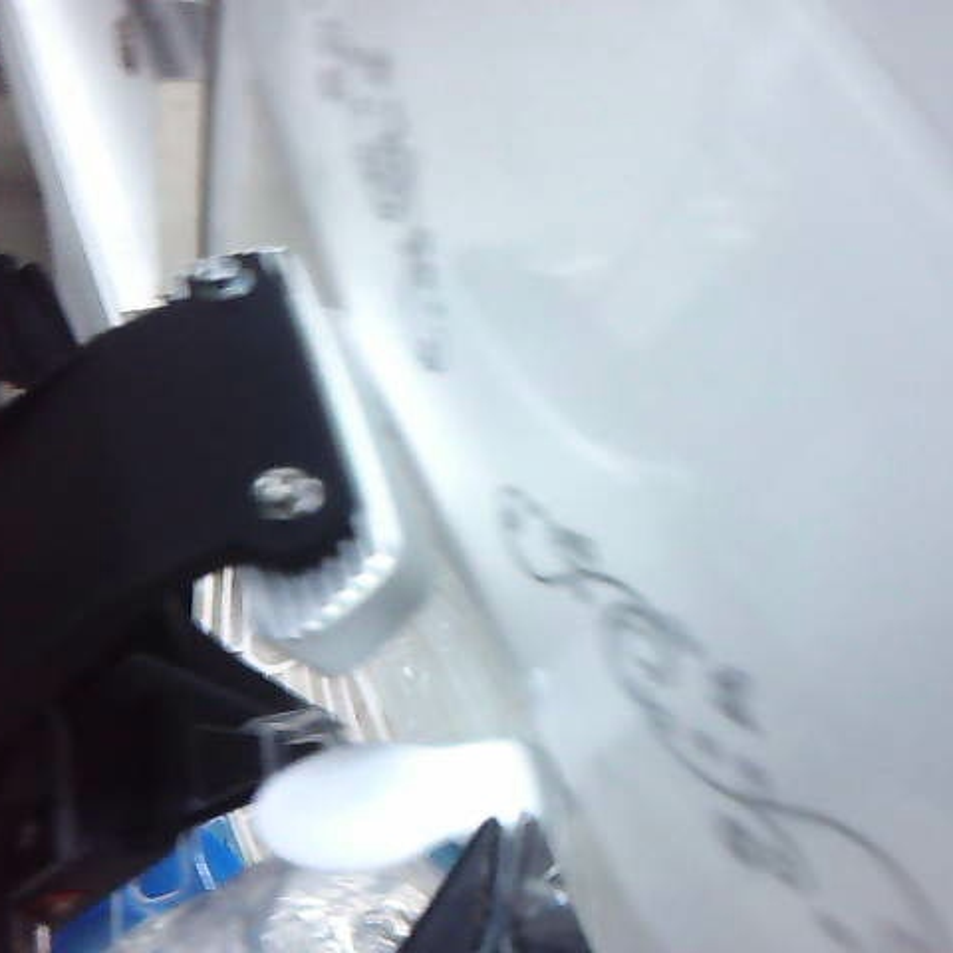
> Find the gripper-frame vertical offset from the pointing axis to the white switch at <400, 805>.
down by 42 mm
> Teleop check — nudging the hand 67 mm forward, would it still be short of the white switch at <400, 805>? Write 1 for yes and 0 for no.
0
